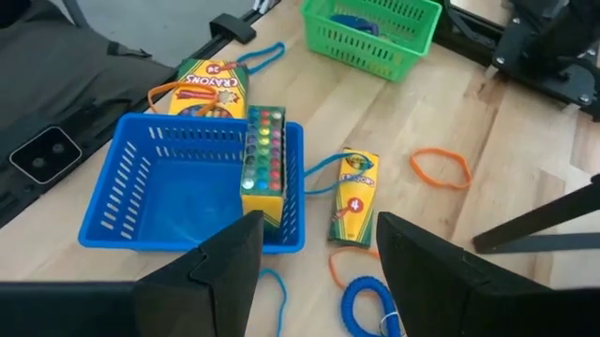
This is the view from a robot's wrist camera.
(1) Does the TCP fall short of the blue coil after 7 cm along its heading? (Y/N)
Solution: Y
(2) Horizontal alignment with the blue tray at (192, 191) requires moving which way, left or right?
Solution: left
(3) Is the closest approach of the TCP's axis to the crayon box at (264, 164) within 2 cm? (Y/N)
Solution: N
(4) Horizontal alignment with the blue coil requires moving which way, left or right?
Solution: right
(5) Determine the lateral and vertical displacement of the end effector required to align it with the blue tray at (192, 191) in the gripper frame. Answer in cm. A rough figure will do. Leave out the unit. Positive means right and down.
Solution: (-11, 6)
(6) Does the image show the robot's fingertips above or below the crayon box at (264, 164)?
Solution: below
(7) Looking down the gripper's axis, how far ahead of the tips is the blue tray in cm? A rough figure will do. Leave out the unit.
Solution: 16
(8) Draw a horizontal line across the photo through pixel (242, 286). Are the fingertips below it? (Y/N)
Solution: N
